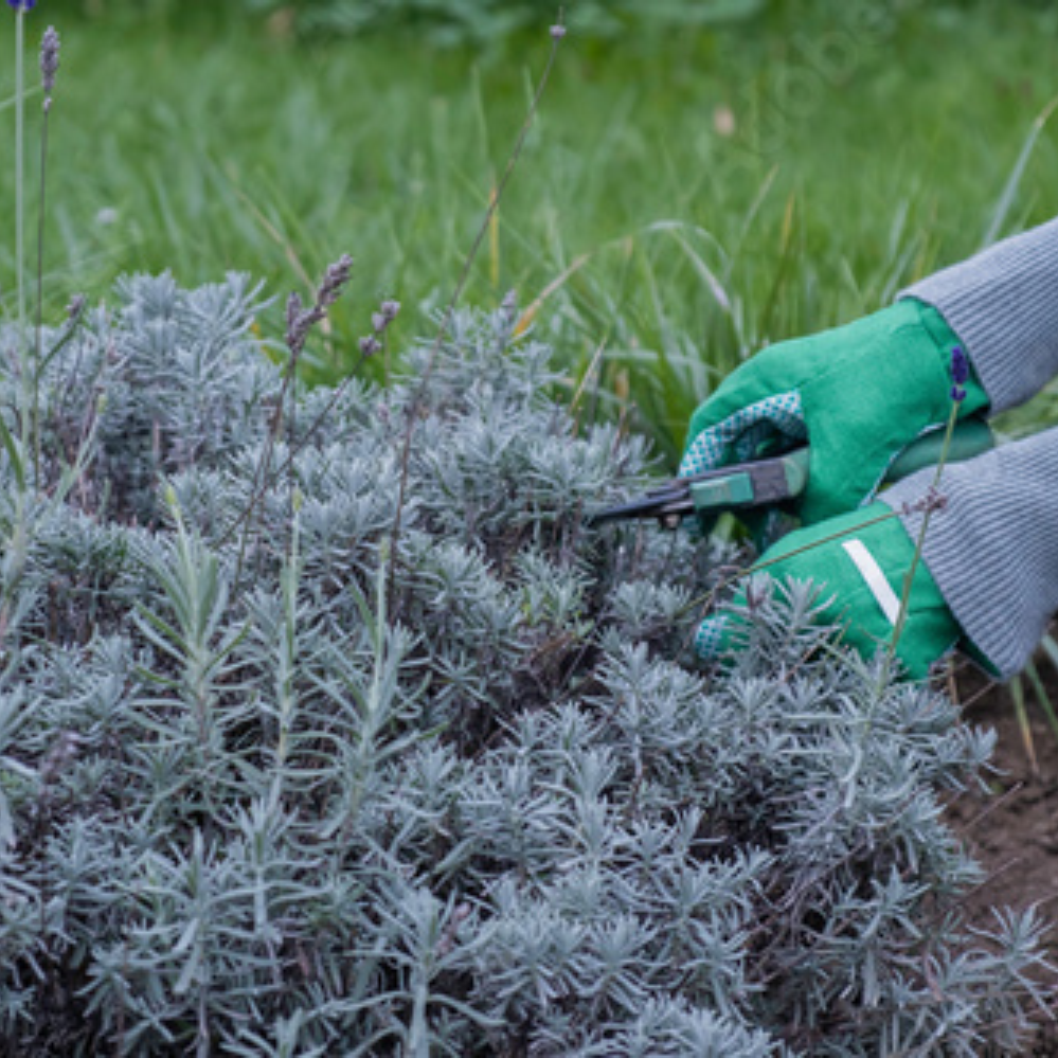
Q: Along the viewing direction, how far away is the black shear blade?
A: 37.1 in.
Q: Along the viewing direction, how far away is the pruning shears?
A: 38.7 in.
